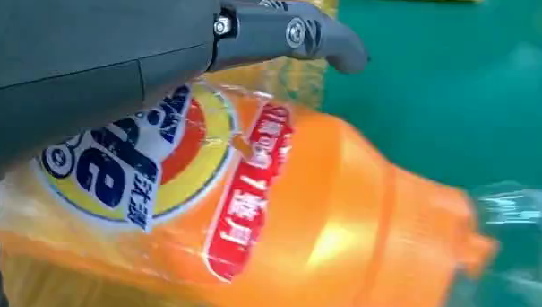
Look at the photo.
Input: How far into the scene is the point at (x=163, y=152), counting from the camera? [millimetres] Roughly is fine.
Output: 110 millimeters
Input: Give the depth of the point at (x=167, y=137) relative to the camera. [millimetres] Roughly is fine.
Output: 110 millimeters
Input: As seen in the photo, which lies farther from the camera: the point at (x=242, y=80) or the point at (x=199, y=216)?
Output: the point at (x=242, y=80)
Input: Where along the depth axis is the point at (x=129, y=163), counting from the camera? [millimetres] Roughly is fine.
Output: 111 millimeters
